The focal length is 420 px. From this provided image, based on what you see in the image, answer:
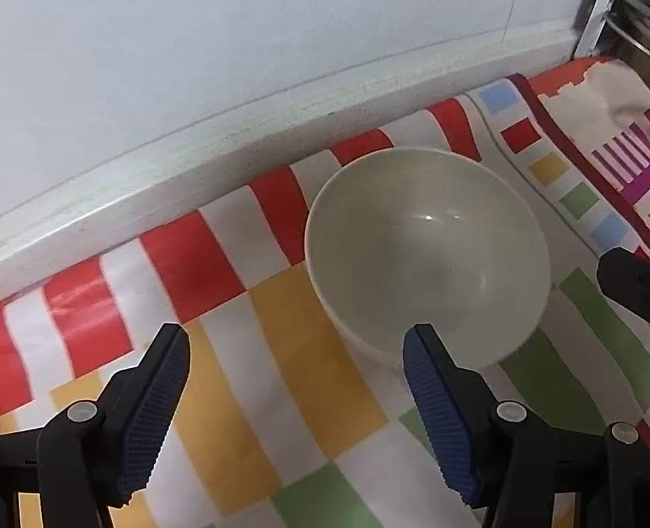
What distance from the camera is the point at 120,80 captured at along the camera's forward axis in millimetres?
175

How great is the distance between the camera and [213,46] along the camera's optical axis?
19.1 cm

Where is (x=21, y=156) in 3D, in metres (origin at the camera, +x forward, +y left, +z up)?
(0.173, 0.161, 0.054)

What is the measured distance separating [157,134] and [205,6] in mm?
81

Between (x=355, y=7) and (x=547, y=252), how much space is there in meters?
0.179

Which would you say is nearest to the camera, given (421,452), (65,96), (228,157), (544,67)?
(65,96)

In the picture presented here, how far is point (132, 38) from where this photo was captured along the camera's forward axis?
161mm

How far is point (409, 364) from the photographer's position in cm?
11.4

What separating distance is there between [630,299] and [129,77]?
0.241 meters

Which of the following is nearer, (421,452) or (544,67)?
(421,452)

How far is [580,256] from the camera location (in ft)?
0.850

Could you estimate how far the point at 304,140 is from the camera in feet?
0.861

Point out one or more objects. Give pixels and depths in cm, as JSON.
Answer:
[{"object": "striped cloth", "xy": [302, 394], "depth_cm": 21.2}]

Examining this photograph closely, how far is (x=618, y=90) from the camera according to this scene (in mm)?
327

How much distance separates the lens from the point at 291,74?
0.234 meters

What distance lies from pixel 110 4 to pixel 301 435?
22.9 cm

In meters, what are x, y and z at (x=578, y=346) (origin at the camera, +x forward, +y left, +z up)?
(0.227, -0.163, -0.056)
